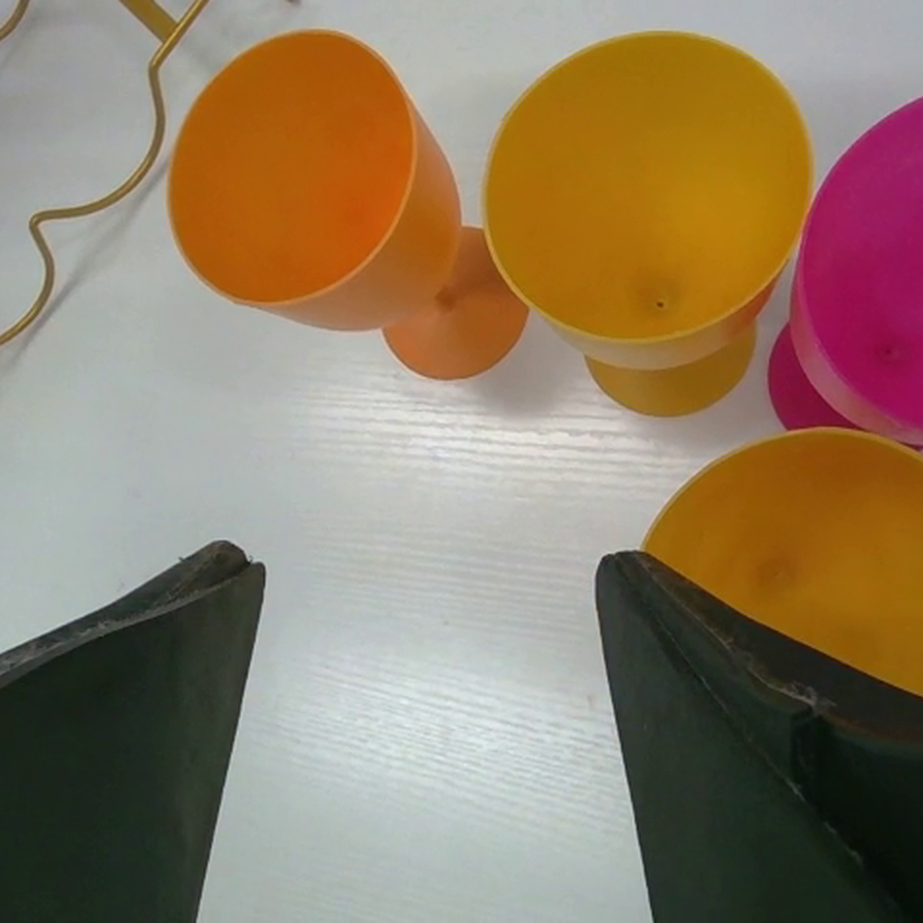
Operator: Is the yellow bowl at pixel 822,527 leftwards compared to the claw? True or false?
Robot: false
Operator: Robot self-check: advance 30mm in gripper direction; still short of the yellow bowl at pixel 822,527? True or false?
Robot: true
